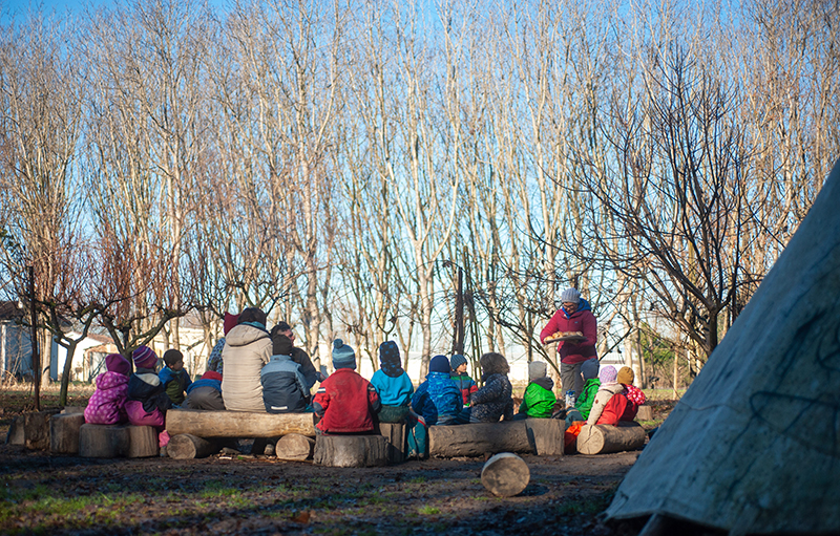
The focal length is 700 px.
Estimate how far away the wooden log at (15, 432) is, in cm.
866.4
